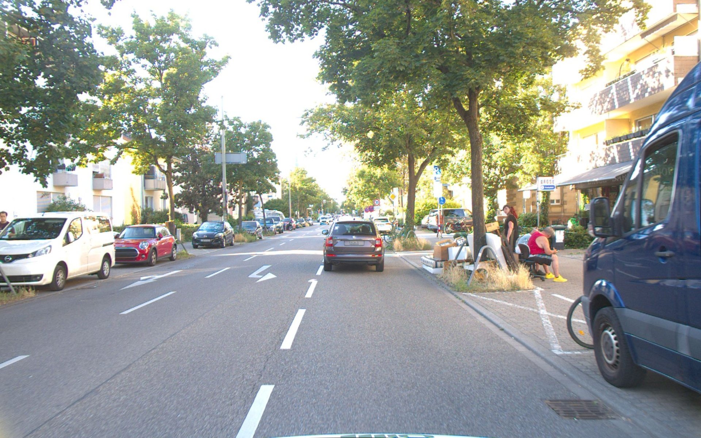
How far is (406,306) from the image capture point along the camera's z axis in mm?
10377

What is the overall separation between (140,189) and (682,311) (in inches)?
2113

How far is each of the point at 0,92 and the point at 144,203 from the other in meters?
43.4

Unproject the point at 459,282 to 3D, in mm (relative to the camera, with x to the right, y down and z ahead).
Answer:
(2238, 1377, 12741)

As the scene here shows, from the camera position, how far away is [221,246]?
33.2 m

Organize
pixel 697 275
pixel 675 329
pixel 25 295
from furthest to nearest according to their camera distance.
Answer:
pixel 25 295, pixel 675 329, pixel 697 275

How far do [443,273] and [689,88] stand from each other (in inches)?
430

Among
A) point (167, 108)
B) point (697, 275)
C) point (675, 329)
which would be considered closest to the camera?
point (697, 275)

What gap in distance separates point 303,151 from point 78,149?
11176 millimetres

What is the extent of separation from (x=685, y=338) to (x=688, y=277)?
426 millimetres

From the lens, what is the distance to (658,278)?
4559 mm

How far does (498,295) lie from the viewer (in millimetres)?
11336

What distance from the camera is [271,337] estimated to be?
751 cm

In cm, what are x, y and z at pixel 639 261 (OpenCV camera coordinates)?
(233, 36, 485)

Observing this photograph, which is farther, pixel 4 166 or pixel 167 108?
pixel 167 108

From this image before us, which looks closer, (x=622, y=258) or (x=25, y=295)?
(x=622, y=258)

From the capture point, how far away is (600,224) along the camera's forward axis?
5075 mm

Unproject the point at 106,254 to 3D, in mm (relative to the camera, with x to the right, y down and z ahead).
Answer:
(-7146, 1073, 16843)

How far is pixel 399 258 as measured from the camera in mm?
22224

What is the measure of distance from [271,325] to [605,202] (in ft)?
16.3

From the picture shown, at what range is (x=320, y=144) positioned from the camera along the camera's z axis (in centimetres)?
3131

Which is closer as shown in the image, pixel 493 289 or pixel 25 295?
pixel 493 289

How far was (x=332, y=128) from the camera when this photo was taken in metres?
28.6
